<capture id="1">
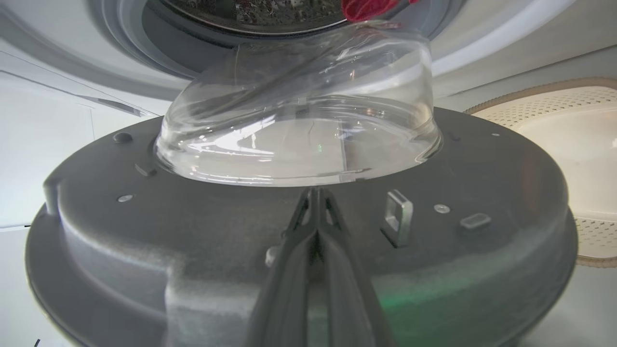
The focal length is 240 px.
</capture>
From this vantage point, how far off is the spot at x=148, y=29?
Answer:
18.3 centimeters
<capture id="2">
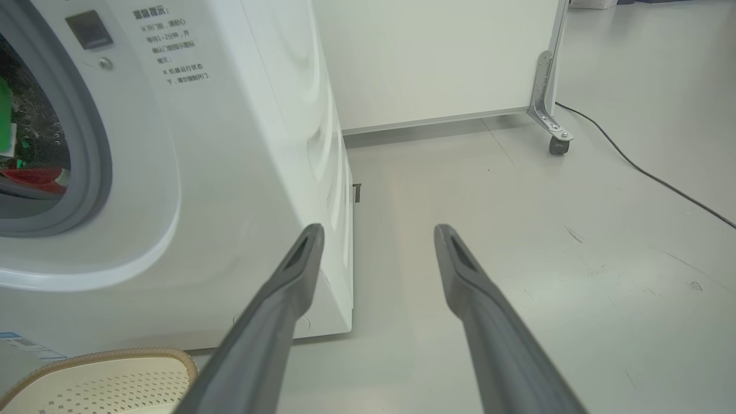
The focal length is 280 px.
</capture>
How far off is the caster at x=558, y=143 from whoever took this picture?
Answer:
67.1 centimeters
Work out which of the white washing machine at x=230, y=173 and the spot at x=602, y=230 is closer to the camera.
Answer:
the white washing machine at x=230, y=173
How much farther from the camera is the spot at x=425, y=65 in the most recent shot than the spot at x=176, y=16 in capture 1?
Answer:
46.7 centimeters
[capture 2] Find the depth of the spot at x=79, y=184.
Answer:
23.3 centimeters
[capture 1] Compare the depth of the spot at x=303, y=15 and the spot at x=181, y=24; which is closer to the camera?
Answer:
the spot at x=181, y=24
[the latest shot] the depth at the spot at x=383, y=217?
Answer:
62.2 centimeters
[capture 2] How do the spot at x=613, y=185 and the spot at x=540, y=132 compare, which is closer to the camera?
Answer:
the spot at x=613, y=185
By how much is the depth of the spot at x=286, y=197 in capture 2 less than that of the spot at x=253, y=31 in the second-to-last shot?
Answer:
4.8 centimeters
